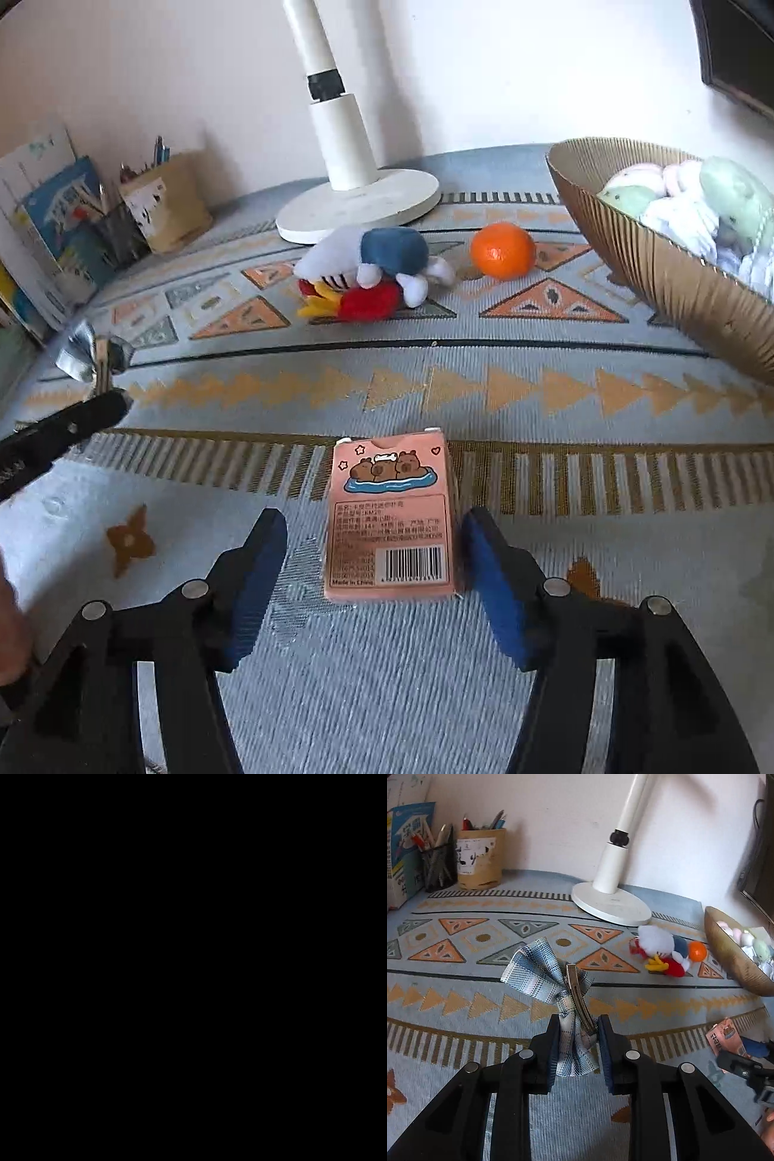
Between the orange at <503, 250> and the blue patterned cloth at <487, 685>, the one that comes first in depth is the blue patterned cloth.
Looking through the camera, the pink card box at <389, 524> is about 107 mm away.
Between the plush toy at <374, 274> and the spot at <297, 154>, the one more in the foreground is the plush toy at <374, 274>.
The distance between the camera and the spot at <344, 469> comes out to 123 mm.
From where the picture was taken, the spot at <504, 179> is about 322 mm away.
The z-distance from the camera to the spot at <224, 384> is 198 mm.
Of the spot at <593, 388> and the spot at <478, 299>, the lower depth value goes to the spot at <593, 388>.
